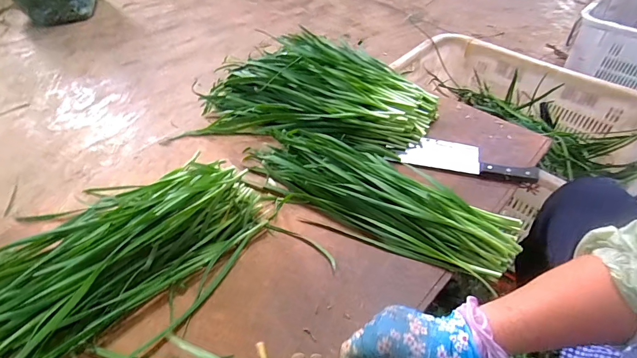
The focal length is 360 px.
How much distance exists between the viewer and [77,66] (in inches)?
62.48

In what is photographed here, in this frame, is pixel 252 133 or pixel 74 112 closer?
pixel 252 133

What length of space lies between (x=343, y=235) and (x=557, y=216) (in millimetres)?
322

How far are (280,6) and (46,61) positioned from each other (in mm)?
1106

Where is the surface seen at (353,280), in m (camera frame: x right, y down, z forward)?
(0.051, 0.147, 0.515)

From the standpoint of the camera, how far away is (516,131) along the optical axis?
2.380 feet

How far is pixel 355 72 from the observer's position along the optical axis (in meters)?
0.733

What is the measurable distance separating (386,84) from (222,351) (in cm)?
54.9

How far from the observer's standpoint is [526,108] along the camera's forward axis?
1.004 m

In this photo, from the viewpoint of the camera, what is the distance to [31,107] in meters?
1.405

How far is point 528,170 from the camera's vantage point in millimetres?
624

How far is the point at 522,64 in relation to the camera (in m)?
0.979

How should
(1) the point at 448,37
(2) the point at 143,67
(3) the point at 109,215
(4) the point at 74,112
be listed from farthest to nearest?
1. (2) the point at 143,67
2. (4) the point at 74,112
3. (1) the point at 448,37
4. (3) the point at 109,215

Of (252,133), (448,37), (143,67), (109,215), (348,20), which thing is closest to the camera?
(109,215)

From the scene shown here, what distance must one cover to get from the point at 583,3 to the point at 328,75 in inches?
80.60

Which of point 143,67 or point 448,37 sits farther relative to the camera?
point 143,67

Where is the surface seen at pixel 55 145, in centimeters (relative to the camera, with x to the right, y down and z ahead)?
(-90.9, -11.7, 123.5)

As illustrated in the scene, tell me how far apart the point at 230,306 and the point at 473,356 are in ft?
1.001

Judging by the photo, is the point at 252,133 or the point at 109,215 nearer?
the point at 109,215

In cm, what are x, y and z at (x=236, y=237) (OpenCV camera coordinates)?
(-12.8, 9.0, 55.5)

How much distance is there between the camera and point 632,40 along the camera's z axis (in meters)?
1.084

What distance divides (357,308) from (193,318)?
0.218 m

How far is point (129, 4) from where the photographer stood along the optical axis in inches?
74.09
